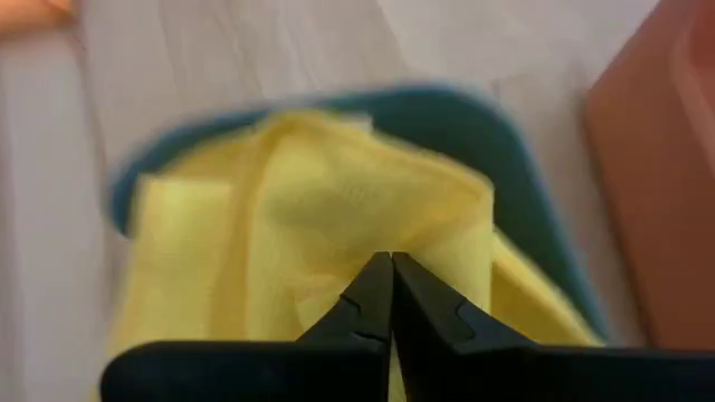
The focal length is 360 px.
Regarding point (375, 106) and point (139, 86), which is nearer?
point (375, 106)

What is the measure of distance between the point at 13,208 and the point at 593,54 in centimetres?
37.1

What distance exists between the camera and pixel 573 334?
10.8 centimetres

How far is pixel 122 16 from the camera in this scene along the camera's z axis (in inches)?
9.07

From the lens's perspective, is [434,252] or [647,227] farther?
[647,227]

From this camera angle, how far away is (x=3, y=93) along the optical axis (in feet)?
0.676

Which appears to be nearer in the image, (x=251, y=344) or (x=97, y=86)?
(x=251, y=344)

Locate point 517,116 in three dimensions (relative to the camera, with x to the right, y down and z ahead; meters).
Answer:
(0.102, -0.056, 0.236)

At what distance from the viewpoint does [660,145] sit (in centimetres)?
17.3

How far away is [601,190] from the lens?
0.731ft

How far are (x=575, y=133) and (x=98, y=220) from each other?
0.287 meters

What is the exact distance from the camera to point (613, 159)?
0.208 meters

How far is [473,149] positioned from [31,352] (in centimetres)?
21.8

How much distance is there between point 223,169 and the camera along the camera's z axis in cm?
12.6

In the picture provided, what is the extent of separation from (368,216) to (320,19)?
18.4cm

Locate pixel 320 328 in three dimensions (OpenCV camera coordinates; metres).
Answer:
(-0.007, 0.021, 0.062)

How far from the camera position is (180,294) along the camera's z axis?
116mm

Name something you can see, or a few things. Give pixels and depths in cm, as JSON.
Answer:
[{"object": "yellow towels", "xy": [324, 212], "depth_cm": 11.8}]
